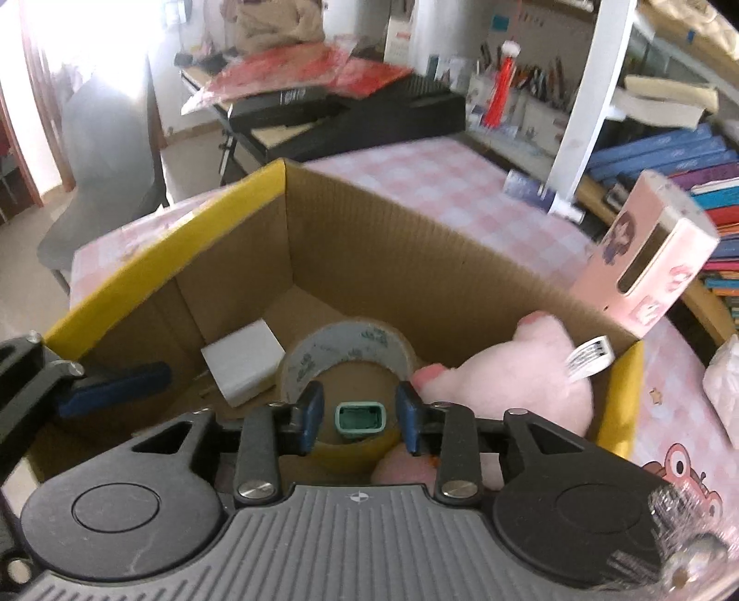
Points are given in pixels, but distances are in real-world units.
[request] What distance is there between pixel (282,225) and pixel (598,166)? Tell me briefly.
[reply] The distance of pixel (282,225) from pixel (598,166) is about 0.444m.
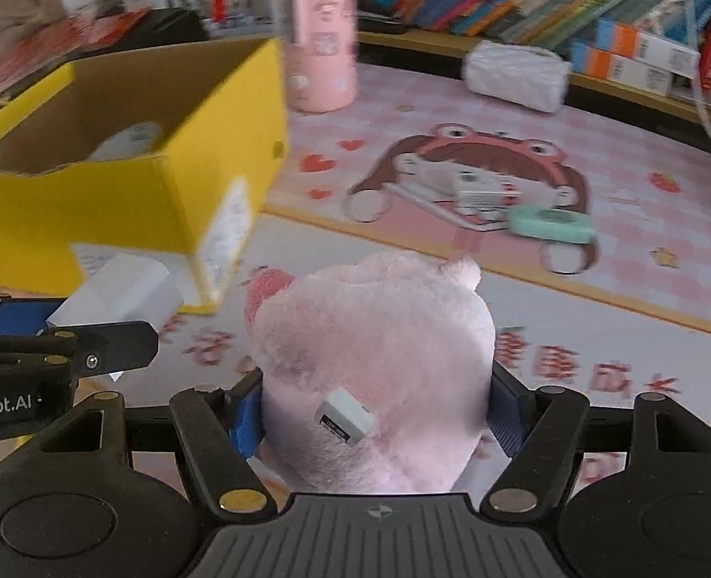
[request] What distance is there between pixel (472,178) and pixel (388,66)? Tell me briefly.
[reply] The distance of pixel (472,178) from pixel (388,66) is about 0.352m.
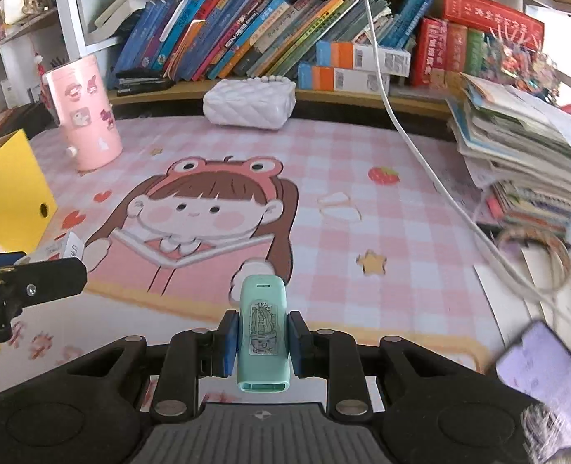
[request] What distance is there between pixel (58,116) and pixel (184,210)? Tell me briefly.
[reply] The distance of pixel (58,116) from pixel (184,210) is about 0.236m.
